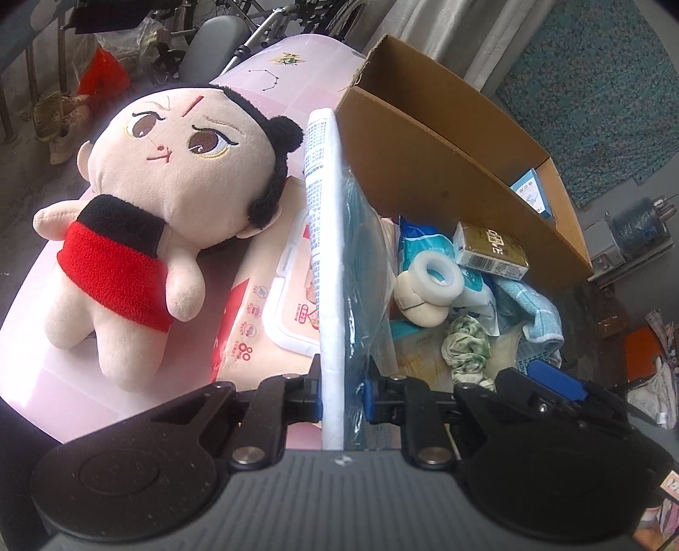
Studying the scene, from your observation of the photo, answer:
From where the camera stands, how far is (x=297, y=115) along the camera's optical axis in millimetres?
365

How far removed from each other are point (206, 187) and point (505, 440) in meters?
0.179

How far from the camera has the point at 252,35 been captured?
1.891ft

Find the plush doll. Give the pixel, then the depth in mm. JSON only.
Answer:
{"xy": [170, 221], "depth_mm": 160}

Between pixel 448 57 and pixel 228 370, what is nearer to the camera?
pixel 228 370

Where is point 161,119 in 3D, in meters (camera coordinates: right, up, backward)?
(-0.112, 0.107, -0.154)

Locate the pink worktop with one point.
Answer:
(38, 356)

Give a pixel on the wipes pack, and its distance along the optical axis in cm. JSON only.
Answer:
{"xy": [272, 305], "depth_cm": 19.6}

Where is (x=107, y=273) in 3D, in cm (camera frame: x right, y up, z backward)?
(-13.1, 0.9, -14.2)

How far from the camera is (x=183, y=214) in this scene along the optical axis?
0.160 m

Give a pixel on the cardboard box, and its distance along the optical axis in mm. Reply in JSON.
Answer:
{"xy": [429, 170], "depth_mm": 280}

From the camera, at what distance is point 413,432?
6.9 centimetres

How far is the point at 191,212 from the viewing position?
0.535ft

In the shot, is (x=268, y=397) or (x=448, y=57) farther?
(x=448, y=57)

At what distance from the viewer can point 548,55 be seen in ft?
3.198

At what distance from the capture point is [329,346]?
0.313ft

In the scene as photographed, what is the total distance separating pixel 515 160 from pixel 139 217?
1.998 ft

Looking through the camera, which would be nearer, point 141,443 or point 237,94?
point 141,443

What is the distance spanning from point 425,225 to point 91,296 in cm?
30.1

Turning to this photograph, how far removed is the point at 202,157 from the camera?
0.526 ft

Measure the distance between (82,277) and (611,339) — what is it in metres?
2.699
